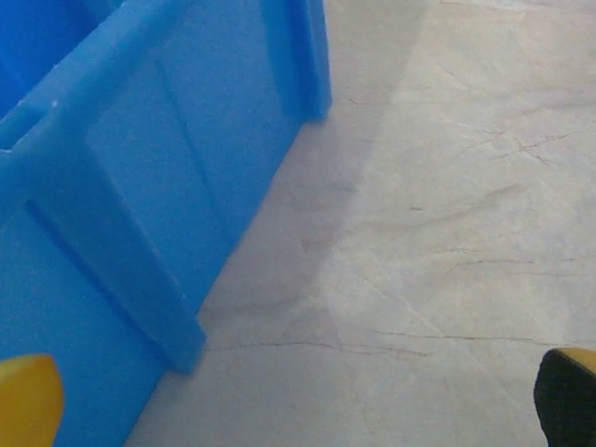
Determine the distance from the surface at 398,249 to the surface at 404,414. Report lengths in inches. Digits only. 2.4
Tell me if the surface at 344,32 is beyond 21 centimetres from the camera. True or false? true
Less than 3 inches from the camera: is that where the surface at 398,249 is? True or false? false
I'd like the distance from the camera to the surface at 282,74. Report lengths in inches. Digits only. 8.0
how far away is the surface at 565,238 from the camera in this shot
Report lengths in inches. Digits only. 7.3
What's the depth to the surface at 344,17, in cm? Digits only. 30.3
